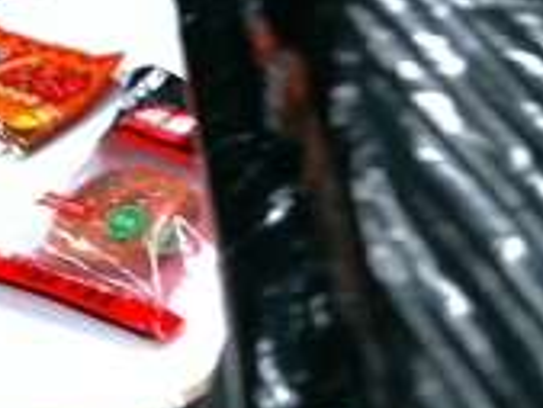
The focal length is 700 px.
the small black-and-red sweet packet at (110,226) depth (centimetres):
32.4
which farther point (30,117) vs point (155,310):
point (30,117)
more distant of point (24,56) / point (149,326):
point (24,56)
